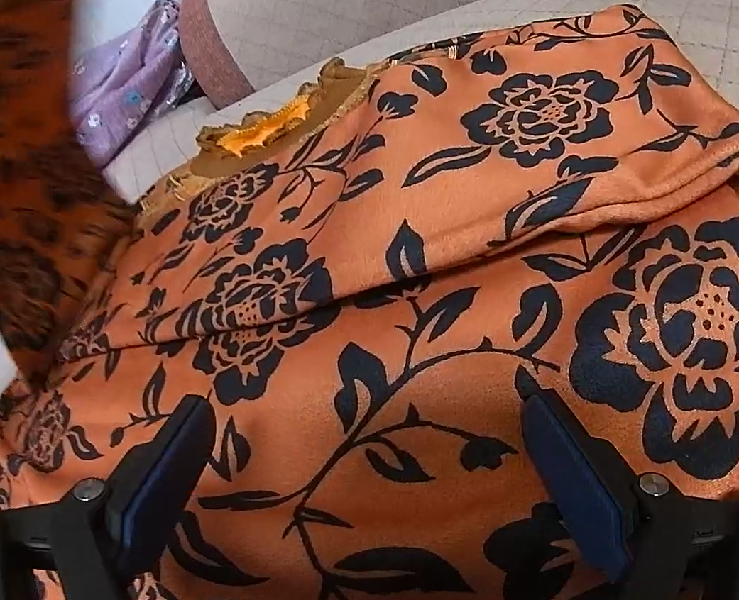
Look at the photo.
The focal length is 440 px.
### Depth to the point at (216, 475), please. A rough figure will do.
Roughly 0.15 meters from the viewpoint.

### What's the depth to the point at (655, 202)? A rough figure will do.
About 0.12 meters from the camera.

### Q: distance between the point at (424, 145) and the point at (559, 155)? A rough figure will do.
I'd say 0.06 meters.

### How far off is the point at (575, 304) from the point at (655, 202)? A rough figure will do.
They're about 0.05 meters apart.

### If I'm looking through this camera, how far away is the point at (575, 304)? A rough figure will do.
0.12 meters or so.

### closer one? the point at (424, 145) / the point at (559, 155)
The nearer one is the point at (559, 155).

